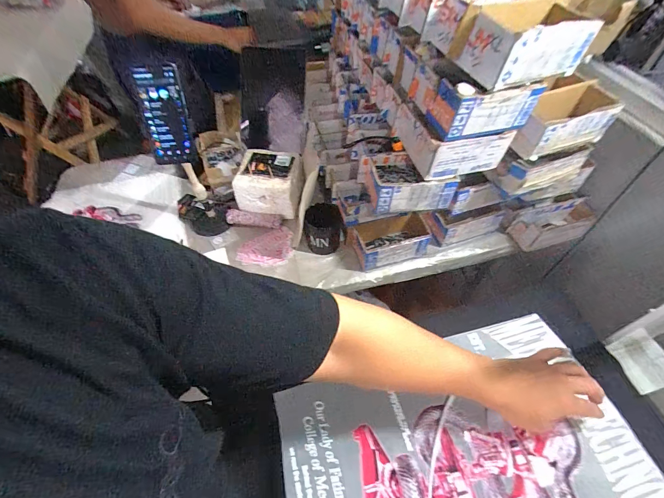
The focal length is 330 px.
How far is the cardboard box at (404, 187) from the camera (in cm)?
64.7
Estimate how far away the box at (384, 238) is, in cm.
74.6
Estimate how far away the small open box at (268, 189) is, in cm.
82.7
